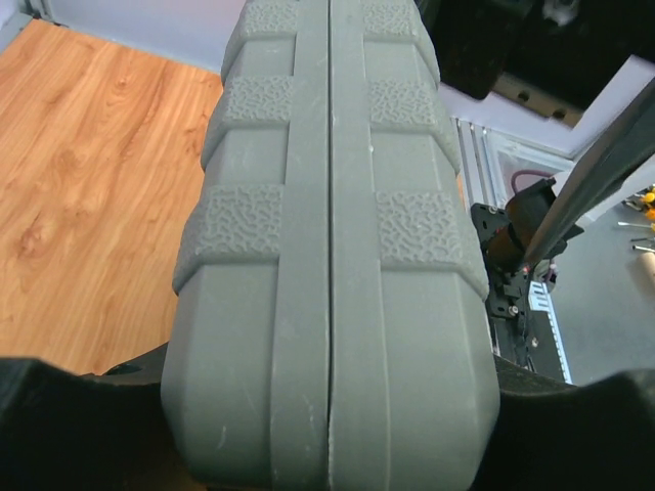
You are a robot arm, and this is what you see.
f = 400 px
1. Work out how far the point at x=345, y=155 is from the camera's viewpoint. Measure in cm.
About 8.2 centimetres.
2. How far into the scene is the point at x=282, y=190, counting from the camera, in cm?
About 7.8 centimetres.
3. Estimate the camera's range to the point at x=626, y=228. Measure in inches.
About 29.6 inches.
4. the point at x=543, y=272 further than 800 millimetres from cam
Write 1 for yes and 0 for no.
0
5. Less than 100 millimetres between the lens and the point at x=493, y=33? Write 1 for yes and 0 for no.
0
